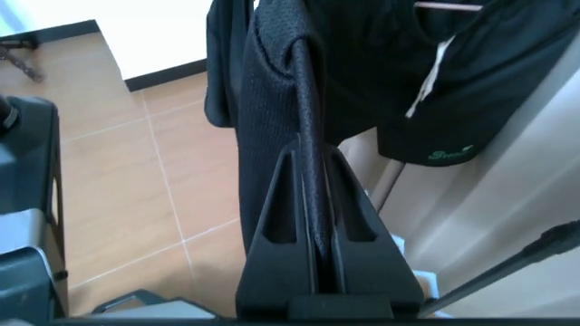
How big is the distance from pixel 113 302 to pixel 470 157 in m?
1.05

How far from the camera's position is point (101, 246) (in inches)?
45.22

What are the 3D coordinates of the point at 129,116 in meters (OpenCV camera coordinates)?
(-0.877, -0.258, 1.577)

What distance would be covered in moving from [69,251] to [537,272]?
1.53m

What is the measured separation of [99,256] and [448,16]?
1335 millimetres

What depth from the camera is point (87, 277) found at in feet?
3.53

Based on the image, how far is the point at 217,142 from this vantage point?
4.856ft

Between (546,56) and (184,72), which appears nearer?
(546,56)

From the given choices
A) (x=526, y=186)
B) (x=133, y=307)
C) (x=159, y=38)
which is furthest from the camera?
(x=159, y=38)

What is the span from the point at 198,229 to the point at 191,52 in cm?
112.7

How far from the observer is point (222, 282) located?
108.7 cm

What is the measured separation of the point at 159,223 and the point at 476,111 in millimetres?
1172

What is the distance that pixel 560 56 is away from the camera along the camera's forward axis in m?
0.47

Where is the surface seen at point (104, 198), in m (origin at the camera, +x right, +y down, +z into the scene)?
(-0.820, 0.155, 1.277)

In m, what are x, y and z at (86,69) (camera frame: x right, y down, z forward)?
(-1.282, -0.595, 1.812)

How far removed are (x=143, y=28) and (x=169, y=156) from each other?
2.385 feet

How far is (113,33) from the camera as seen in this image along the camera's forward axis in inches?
59.04

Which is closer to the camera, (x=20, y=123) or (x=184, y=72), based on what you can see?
(x=20, y=123)

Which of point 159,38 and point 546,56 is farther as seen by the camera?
point 159,38

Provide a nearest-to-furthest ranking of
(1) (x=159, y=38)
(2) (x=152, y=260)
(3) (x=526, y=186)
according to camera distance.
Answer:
(3) (x=526, y=186), (2) (x=152, y=260), (1) (x=159, y=38)

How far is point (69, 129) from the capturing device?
4.950 feet

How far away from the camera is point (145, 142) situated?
1472 millimetres

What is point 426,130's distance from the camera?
2.011 feet
